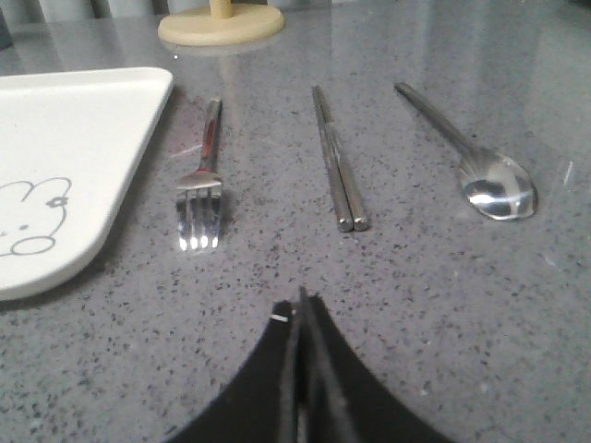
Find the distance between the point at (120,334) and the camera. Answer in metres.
0.177 m
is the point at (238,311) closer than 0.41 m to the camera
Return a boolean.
true
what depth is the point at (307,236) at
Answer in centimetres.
22.0 cm
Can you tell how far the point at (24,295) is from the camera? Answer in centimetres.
18.8 cm
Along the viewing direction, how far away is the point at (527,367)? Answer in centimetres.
15.5 cm
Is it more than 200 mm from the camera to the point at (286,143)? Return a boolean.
true
